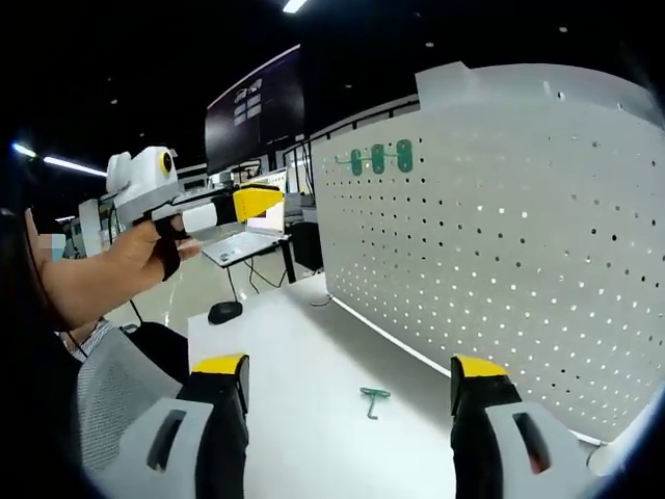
**Quick check: how far is the upright white perforated pegboard located at (499, 240) from the laptop located at (243, 244)? In centimetres, please. Digits only.**
77.7

**The surface at (164, 257) is how far from the camera? In centimetres, please. Digits only.**
18.6

**Going by depth from the camera, is the white table located at (312, 416) the nearer one relative to the computer mouse located at (225, 310)? (yes/no)**
Yes.

**Which one's nearer, the upright white perforated pegboard located at (499, 240) or the laptop located at (243, 244)?**
upright white perforated pegboard

**How far is the surface at (472, 215) from where the picture was taken? In centimetres, please. Digits only.**
20.8

**I'd like the distance from the camera to the large dark wall display located at (256, 109). In centimetres, please. Digits only.**
58.0

**If I'm looking through this camera, how far away is the surface at (273, 427)? In centimetres, please. Digits only.**
22.0

